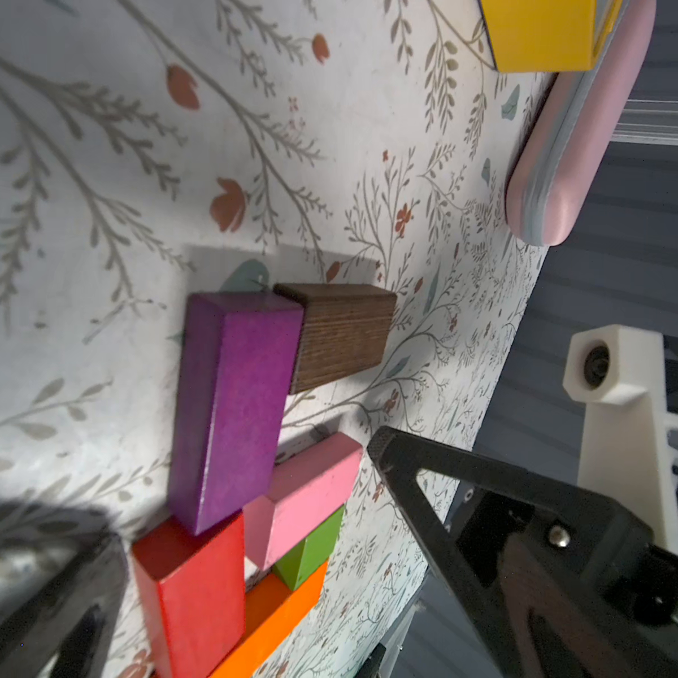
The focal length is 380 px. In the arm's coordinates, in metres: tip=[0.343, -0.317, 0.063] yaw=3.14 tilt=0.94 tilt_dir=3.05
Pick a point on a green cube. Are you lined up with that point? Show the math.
Green cube: pixel (307, 551)
Spot straight below the gripper: (241, 496)
Offset right in the picture ≈ 0.027 m
Offset up in the picture ≈ -0.060 m
Picture right, in the arm's axes = (cos(yaw), sin(yaw)) = (cos(3.14), sin(3.14)) = (-1.000, 0.002)
Picture up, in the arm's axes = (-sin(yaw), cos(yaw)) = (-0.002, -1.000)
Move = offset right * picture right + offset up * picture up = 0.027 * (-1.000, 0.002) + (-0.060) * (-0.002, -1.000) = (-0.027, 0.060) m
Target = tip + move = (0.343, -0.317) + (-0.027, 0.060) = (0.316, -0.257) m
Length of the move = sqrt((-0.027)^2 + 0.060^2) = 0.066 m
Lined up (within 0.02 m)? 0.066 >= 0.02, so no
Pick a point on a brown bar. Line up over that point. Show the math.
Brown bar: pixel (342, 339)
Spot straight below the gripper: (241, 496)
Offset right in the picture ≈ 0.046 m
Offset up in the picture ≈ 0.028 m
Picture right, in the arm's axes = (cos(yaw), sin(yaw)) = (cos(3.14), sin(3.14)) = (-1.000, 0.002)
Picture up, in the arm's axes = (-sin(yaw), cos(yaw)) = (-0.002, -1.000)
Move = offset right * picture right + offset up * picture up = 0.046 * (-1.000, 0.002) + 0.028 * (-0.002, -1.000) = (-0.046, -0.028) m
Target = tip + move = (0.343, -0.317) + (-0.046, -0.028) = (0.297, -0.345) m
Length of the move = sqrt((-0.046)^2 + (-0.028)^2) = 0.054 m
Lined up before moving (within 0.02 m)? 0.054 >= 0.02, so no
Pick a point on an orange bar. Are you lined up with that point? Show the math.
Orange bar: pixel (276, 623)
Spot straight below the gripper: (241, 496)
Offset right in the picture ≈ 0.007 m
Offset up in the picture ≈ -0.085 m
Picture right, in the arm's axes = (cos(yaw), sin(yaw)) = (cos(3.14), sin(3.14)) = (-1.000, 0.002)
Picture up, in the arm's axes = (-sin(yaw), cos(yaw)) = (-0.002, -1.000)
Move = offset right * picture right + offset up * picture up = 0.007 * (-1.000, 0.002) + (-0.085) * (-0.002, -1.000) = (-0.007, 0.085) m
Target = tip + move = (0.343, -0.317) + (-0.007, 0.085) = (0.336, -0.232) m
Length of the move = sqrt((-0.007)^2 + 0.085^2) = 0.085 m
Lined up (within 0.02 m)? 0.085 >= 0.02, so no
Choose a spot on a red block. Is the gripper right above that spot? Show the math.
Red block: pixel (193, 594)
Spot straight below the gripper: (241, 496)
Offset right in the picture ≈ -0.020 m
Offset up in the picture ≈ -0.020 m
Picture right, in the arm's axes = (cos(yaw), sin(yaw)) = (cos(3.14), sin(3.14)) = (-1.000, 0.002)
Picture up, in the arm's axes = (-sin(yaw), cos(yaw)) = (-0.002, -1.000)
Move = offset right * picture right + offset up * picture up = -0.020 * (-1.000, 0.002) + (-0.020) * (-0.002, -1.000) = (0.020, 0.020) m
Target = tip + move = (0.343, -0.317) + (0.020, 0.020) = (0.363, -0.297) m
Length of the move = sqrt(0.020^2 + 0.020^2) = 0.028 m
Lined up (within 0.02 m)? 0.028 >= 0.02, so no
